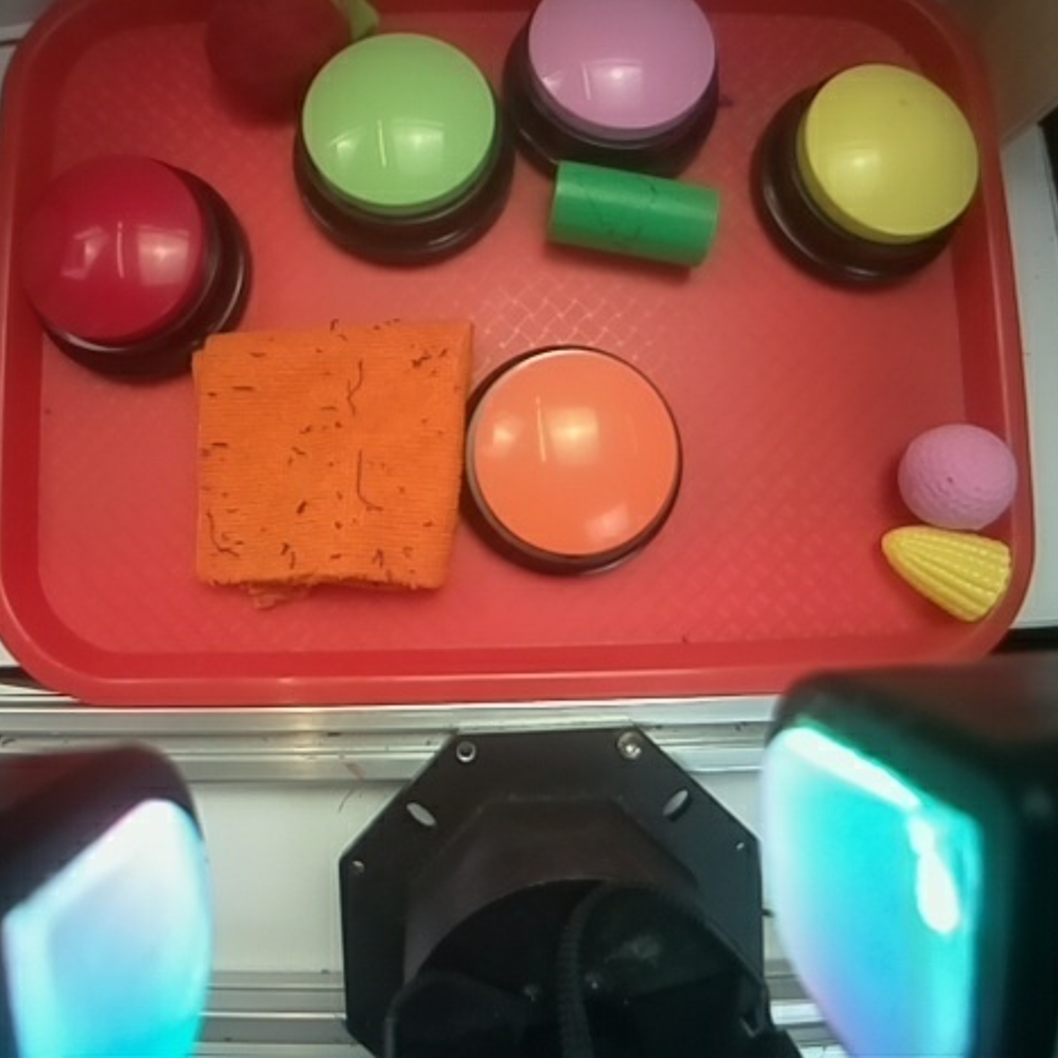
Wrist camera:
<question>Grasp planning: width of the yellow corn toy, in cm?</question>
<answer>2.8</answer>
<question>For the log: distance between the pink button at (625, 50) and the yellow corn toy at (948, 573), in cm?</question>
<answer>22.7</answer>
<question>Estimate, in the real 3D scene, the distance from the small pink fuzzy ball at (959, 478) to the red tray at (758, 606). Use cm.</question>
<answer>8.7</answer>
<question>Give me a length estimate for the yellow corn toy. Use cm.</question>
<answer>4.5</answer>
